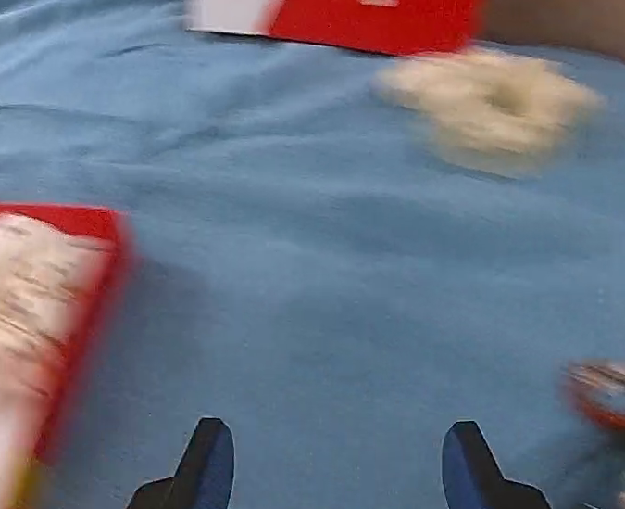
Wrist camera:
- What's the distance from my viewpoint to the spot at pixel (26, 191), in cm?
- 33.1 cm
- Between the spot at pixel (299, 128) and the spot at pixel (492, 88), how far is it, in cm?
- 12.1 cm
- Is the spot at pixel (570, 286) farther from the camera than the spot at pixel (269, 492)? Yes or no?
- yes
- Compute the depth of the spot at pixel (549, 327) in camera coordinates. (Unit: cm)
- 24.0 cm
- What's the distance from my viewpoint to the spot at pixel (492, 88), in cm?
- 31.5 cm
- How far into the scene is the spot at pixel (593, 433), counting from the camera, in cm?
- 20.5 cm
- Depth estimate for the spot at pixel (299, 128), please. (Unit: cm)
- 35.2 cm
